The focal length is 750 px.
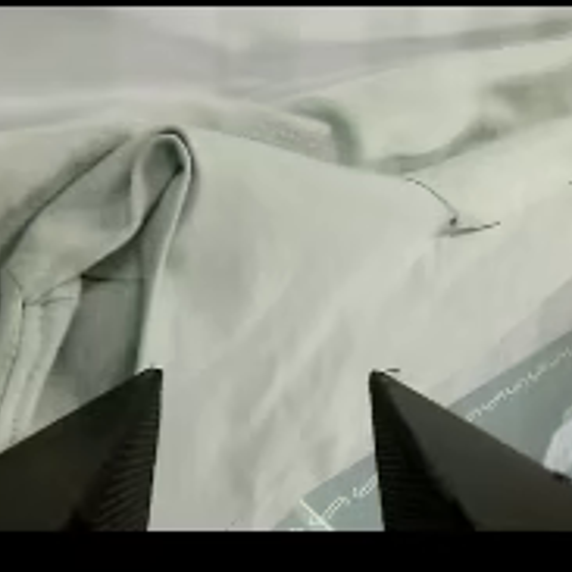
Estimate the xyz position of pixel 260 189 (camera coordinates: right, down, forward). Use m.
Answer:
(-0.009, -0.036, 0.275)

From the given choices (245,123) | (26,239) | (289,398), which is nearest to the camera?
(26,239)

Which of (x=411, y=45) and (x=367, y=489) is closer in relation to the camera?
(x=411, y=45)

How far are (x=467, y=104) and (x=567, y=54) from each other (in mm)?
118

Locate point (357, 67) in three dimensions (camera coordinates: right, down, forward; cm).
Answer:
(2.9, -8.8, 30.1)

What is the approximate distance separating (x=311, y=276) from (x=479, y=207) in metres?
0.142

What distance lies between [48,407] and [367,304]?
16.5 centimetres

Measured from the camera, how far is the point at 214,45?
9.55 inches

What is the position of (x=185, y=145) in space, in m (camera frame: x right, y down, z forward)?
(-0.033, -0.046, 0.244)

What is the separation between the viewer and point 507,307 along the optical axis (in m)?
0.471

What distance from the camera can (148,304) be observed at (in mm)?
247

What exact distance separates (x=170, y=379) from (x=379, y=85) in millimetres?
150

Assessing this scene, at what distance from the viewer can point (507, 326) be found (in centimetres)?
47.8

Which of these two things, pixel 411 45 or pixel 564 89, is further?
pixel 564 89

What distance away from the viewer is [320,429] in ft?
1.127

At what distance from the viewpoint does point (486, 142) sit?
397mm

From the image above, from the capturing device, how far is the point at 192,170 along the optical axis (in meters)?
0.247

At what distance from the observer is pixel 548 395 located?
0.567 m

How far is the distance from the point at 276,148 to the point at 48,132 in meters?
0.095

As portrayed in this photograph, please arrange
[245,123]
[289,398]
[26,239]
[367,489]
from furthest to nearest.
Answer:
[367,489], [289,398], [245,123], [26,239]

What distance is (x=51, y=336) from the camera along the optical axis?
22.1 centimetres

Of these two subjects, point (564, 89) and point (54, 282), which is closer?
point (54, 282)

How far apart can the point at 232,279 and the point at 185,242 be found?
1.14 inches
